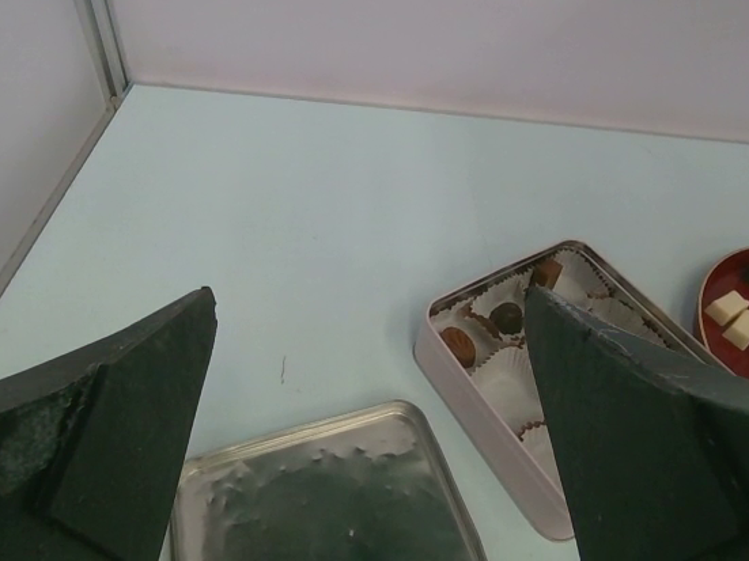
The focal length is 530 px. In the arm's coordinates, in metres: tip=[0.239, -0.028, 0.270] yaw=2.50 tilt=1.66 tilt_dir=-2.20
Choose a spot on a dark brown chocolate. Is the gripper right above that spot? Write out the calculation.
Dark brown chocolate: at (507, 315)
Going straight down, the gripper lands at: (335, 554)
Error right in the picture ≈ 0.138 m
Error up in the picture ≈ 0.180 m
Picture right, in the arm's axes = (cos(yaw), sin(yaw)) = (cos(2.50), sin(2.50)) = (-0.801, 0.598)
Picture up, in the arm's axes = (-sin(yaw), cos(yaw)) = (-0.598, -0.801)
Move = error right × picture right + error up × picture up = 0.138 × (-0.801, 0.598) + 0.180 × (-0.598, -0.801) = (-0.218, -0.062) m
Goal = tip + move = (0.239, -0.028) + (-0.218, -0.062) = (0.021, -0.090) m
Distance to move = √((-0.218)² + (-0.062)²) = 0.227 m
Lined up (within 0.02 m)? 0.227 ≥ 0.02, so no
